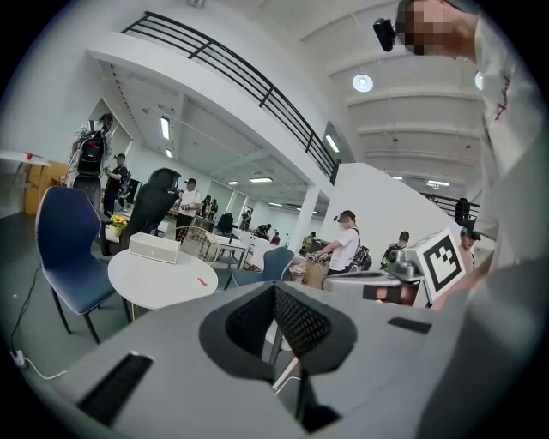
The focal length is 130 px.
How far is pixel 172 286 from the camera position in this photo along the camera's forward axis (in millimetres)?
379

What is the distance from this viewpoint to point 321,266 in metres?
2.445

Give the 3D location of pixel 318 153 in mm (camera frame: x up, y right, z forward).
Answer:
(1846, 1239, 3272)

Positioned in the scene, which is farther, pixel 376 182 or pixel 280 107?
pixel 376 182

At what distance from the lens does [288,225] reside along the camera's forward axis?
5374mm

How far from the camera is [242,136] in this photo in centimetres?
252.8

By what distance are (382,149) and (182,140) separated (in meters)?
8.071

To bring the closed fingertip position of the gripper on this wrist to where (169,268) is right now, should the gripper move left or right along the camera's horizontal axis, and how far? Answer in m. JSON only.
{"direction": "left", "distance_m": 0.483}

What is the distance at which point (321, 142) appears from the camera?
3.242 m

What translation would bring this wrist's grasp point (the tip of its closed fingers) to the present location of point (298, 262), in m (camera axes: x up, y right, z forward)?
(-0.656, 0.377, 1.894)

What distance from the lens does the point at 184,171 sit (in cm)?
446.4

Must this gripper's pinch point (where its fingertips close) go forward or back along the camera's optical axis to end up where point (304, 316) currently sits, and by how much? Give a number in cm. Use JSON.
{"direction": "back", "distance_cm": 4.1}

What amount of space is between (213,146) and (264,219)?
11.720 feet

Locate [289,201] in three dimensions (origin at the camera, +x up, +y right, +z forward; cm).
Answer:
(74.9, 63.5, 531.1)

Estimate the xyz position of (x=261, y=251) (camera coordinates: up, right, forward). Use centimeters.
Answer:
(-52.7, -21.0, 203.4)

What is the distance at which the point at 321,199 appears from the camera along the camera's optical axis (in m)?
4.119

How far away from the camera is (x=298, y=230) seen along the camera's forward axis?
3.223 meters

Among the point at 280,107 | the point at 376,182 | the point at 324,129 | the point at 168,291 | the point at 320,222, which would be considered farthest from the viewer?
the point at 320,222

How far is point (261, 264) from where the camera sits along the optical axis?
6.344 ft

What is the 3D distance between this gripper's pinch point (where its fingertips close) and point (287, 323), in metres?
0.039

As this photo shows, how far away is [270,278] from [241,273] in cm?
30.8

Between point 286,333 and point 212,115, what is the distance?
3.099m

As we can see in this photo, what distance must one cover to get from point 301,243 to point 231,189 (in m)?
4.173

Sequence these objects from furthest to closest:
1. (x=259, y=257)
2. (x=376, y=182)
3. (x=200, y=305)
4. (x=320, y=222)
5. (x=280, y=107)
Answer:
(x=320, y=222) → (x=376, y=182) → (x=280, y=107) → (x=259, y=257) → (x=200, y=305)

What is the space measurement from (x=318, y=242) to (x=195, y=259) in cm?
270.3

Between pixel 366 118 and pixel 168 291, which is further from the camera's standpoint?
pixel 366 118

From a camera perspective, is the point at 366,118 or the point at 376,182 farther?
the point at 366,118
